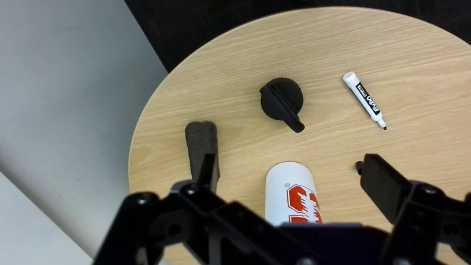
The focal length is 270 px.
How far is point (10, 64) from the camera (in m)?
0.513
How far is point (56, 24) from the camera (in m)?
0.663
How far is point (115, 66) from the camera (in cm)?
82.0
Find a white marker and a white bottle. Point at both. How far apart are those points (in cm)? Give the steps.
White marker: pixel (350, 78), depth ≈ 41.1 cm
White bottle: pixel (291, 203), depth ≈ 41.6 cm
Gap across the image ≈ 21.1 cm
Depth gap = 41.6 − 41.1 = 0.5 cm
Straight-line distance = √(gap across the image² + depth gap²) = √(21.1² + 0.5²) = 21.1 cm
